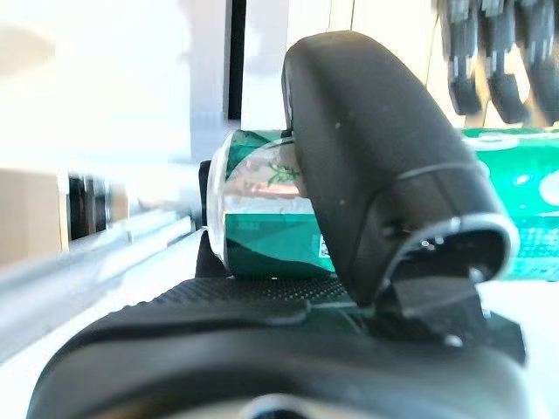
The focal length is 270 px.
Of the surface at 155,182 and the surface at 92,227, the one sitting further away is the surface at 92,227.
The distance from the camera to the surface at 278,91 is 9.9 in.
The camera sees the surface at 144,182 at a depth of 12.1 in.
